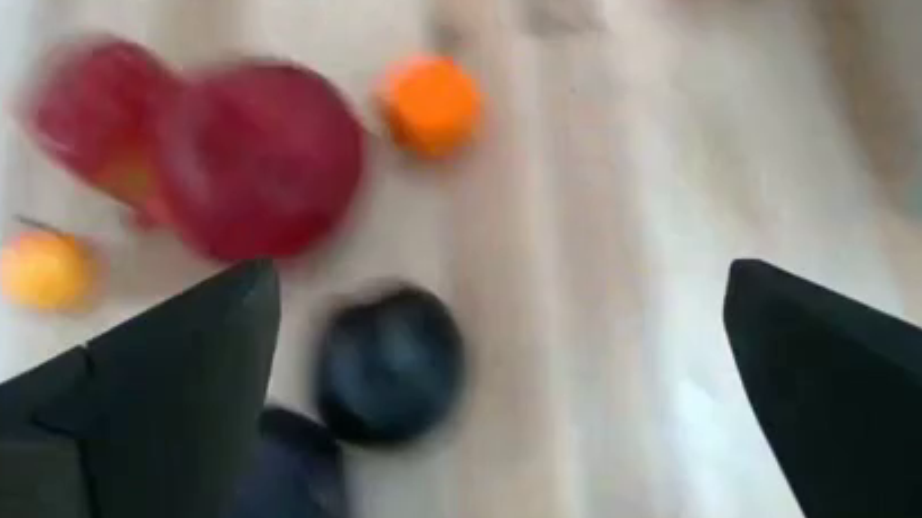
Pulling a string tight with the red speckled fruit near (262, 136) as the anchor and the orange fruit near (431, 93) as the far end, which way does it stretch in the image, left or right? right
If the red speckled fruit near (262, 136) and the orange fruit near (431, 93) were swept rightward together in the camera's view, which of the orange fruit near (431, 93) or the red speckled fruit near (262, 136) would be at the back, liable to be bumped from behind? the red speckled fruit
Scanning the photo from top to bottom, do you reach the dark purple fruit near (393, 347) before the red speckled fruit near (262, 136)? no
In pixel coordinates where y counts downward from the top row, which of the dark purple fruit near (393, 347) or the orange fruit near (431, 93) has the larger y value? the dark purple fruit
